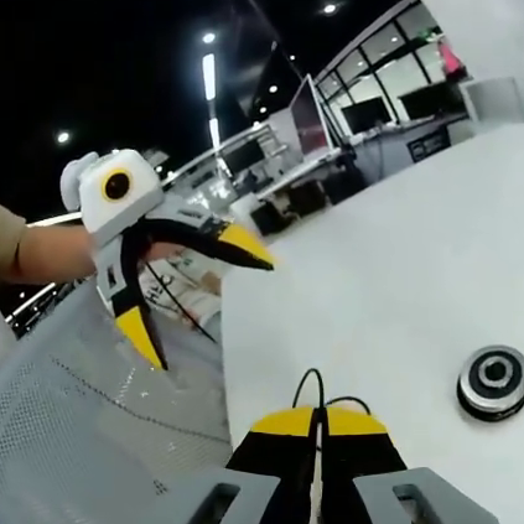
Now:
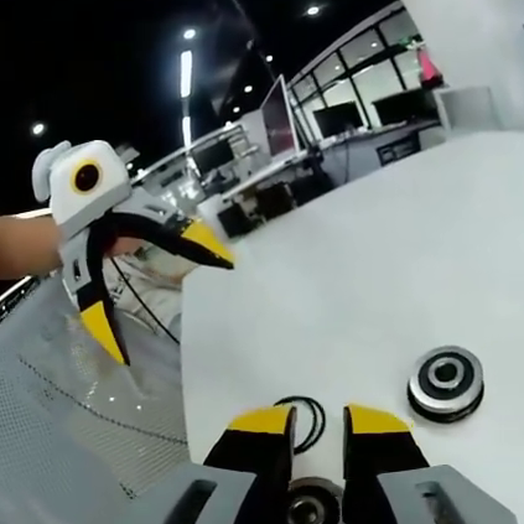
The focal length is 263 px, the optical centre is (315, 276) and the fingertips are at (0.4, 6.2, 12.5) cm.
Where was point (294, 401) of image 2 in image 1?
[343, 400]
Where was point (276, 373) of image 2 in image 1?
[324, 371]
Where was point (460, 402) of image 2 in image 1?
[507, 401]
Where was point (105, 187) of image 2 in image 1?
[137, 195]
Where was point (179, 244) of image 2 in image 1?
[216, 247]
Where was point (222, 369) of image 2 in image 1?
[267, 369]
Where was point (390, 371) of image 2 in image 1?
[438, 369]
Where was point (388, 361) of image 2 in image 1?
[436, 359]
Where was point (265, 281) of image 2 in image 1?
[306, 280]
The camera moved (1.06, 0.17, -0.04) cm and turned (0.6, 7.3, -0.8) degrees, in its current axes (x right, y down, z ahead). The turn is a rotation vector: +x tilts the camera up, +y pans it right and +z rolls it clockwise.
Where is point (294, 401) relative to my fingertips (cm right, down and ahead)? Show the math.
Same point in image 1: (343, 400)
Lens distortion: too large to triangulate
Depth ≈ 16.5 cm
Right of the camera ≈ -1.5 cm
Down from the camera ≈ 8.6 cm
Offset = (right, down, depth) - fingertips = (-1.5, 8.6, 16.5) - (0.4, 6.2, 12.5) = (-1.9, 2.4, 4.0) cm
Would the fingertips close on that exact spot? no
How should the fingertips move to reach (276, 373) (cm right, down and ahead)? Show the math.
Same point in image 1: (324, 371)
Lens distortion: too large to triangulate
Depth ≈ 19.5 cm
Right of the camera ≈ -3.1 cm
Down from the camera ≈ 7.6 cm
Offset = (right, down, depth) - fingertips = (-3.1, 7.6, 19.5) - (0.4, 6.2, 12.5) = (-3.5, 1.4, 7.0) cm
Would the fingertips close on that exact spot? no
